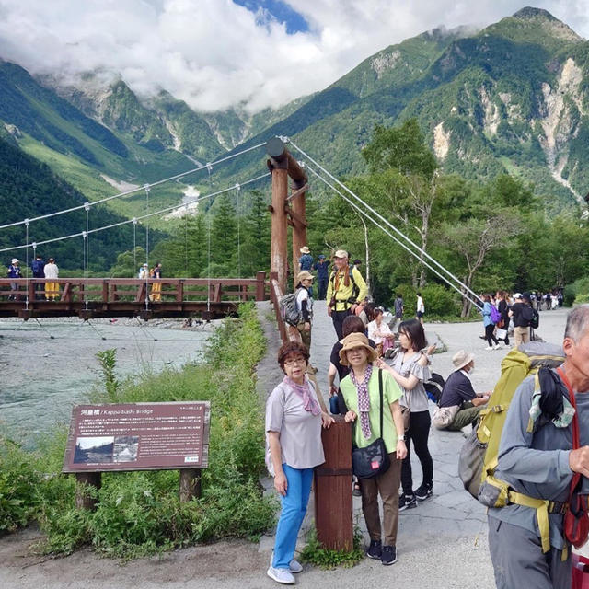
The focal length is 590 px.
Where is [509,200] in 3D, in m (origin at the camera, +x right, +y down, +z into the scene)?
(18.20, -7.99, 49.75)

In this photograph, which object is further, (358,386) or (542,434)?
(358,386)

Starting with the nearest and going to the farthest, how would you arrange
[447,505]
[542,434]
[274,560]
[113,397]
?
1. [542,434]
2. [274,560]
3. [447,505]
4. [113,397]

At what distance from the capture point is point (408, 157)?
3638cm

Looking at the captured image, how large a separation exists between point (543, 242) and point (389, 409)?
138ft

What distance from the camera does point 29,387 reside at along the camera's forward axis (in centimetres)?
1595

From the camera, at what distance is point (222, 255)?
5116cm

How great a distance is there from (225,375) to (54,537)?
499 cm

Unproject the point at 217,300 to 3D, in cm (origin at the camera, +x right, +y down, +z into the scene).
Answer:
(-232, 18, 1770)

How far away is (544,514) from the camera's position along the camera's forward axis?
1.88 m

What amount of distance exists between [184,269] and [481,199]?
2624cm

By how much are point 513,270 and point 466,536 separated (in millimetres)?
38256

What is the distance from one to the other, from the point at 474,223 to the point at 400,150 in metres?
8.75

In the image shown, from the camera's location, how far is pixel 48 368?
19.2m

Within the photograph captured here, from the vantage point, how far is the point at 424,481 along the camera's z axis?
15.4 ft

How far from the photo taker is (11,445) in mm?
5047

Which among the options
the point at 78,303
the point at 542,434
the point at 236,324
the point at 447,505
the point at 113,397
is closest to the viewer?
the point at 542,434

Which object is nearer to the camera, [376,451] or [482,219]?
[376,451]

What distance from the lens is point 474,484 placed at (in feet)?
7.23

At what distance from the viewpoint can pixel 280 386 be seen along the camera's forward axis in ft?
11.2

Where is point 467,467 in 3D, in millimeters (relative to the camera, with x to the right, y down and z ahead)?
(659, 662, 2242)

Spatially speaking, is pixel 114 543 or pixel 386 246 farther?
pixel 386 246

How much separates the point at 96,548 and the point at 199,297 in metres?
35.8
